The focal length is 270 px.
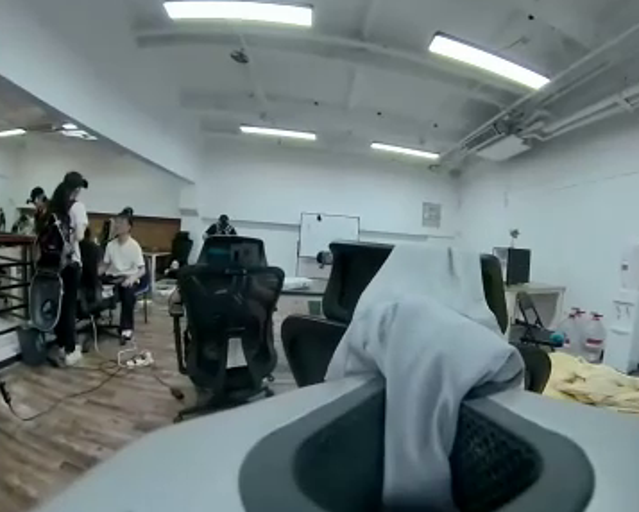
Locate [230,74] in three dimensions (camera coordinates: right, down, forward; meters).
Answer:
(-1.453, -2.579, 3.602)

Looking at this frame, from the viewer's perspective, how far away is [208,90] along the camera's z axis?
13.298ft

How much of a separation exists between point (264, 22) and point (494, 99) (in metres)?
3.08

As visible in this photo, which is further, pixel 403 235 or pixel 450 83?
pixel 403 235

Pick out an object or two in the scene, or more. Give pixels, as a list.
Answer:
- cloth (428, 330)

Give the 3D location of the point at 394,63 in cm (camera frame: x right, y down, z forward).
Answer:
(79.5, -240.2, 280.7)

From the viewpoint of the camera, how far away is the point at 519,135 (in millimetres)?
2691

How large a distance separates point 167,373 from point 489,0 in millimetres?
4498

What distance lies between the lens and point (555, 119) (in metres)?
2.15

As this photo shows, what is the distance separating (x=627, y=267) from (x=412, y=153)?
380.5 centimetres

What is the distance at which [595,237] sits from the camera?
204.3 cm

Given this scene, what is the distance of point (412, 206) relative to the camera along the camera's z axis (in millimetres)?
5197

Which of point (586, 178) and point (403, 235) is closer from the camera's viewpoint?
point (586, 178)

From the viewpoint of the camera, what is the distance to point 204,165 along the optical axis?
5241mm

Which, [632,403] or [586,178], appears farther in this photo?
[586,178]

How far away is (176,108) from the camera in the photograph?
415.1 cm

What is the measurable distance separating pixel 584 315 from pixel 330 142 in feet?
16.43

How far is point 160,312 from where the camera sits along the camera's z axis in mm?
3580
